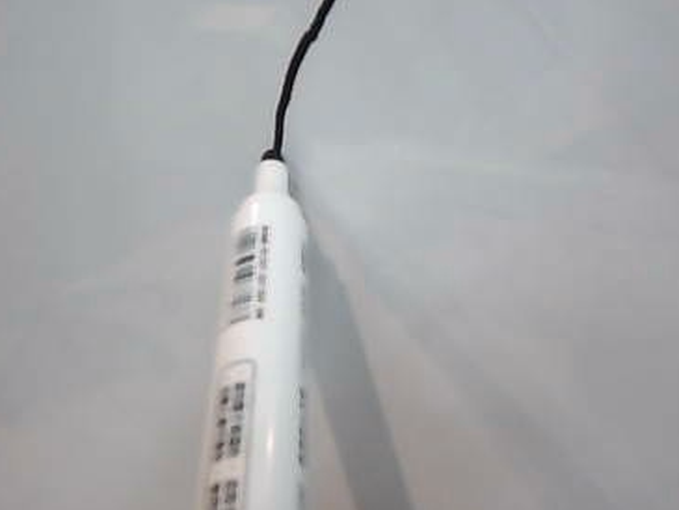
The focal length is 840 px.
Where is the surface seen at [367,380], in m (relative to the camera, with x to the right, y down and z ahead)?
(0.006, 0.029, 0.192)

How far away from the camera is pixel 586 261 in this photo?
148mm

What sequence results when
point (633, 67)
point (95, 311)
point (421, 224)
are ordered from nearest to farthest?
point (633, 67)
point (421, 224)
point (95, 311)

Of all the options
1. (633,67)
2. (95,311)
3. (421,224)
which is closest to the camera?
(633,67)

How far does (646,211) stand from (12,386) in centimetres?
24.4

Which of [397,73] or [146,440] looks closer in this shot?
[397,73]

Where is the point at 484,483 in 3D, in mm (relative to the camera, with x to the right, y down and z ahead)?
(31, 49, 182)

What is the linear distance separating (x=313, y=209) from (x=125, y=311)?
0.086m

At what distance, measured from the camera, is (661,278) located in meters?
0.141

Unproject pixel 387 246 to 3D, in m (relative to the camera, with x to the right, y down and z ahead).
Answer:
(0.010, -0.002, 0.174)

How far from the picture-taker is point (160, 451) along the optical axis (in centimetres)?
26.1

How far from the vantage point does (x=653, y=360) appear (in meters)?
0.147

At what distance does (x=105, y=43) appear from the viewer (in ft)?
0.668

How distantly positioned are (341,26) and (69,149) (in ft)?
0.332

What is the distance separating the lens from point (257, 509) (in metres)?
0.101

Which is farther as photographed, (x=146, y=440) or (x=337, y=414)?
(x=146, y=440)

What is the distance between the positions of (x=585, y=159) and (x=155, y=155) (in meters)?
0.109

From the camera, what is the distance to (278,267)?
0.471ft

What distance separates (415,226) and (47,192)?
0.415ft

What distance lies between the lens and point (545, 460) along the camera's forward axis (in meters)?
0.170

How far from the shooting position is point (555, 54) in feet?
0.453

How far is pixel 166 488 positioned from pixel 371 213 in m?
0.140

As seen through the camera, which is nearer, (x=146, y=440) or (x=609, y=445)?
(x=609, y=445)
